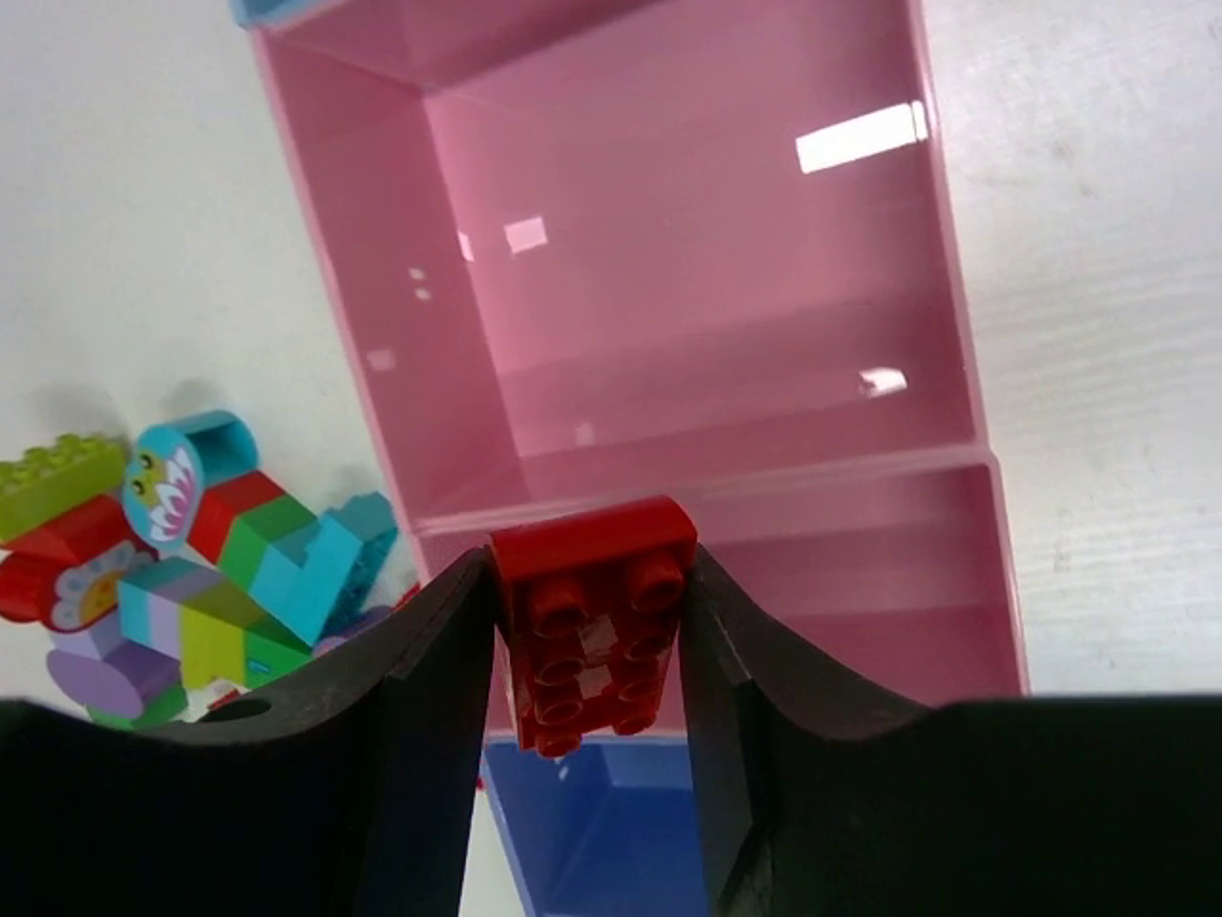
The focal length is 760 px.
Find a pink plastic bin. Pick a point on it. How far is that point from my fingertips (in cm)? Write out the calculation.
Where the fingertips would meet: at (588, 561), depth ≈ 14.9 cm
Pink plastic bin: at (634, 239), depth ≈ 25.7 cm
Forward = object depth - fingertip depth = 25.7 - 14.9 = 10.8 cm
Right of the fingertips ≈ 1.2 cm
Down from the fingertips ≈ -9.5 cm
Total distance = √(forward² + right² + down²) = √(10.8² + 1.2² + (-9.5)²) = 14.4 cm
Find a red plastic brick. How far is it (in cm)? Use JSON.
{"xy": [596, 581], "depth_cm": 12.9}
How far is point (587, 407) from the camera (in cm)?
28.0
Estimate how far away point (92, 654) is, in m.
0.36
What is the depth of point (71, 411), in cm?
38.2
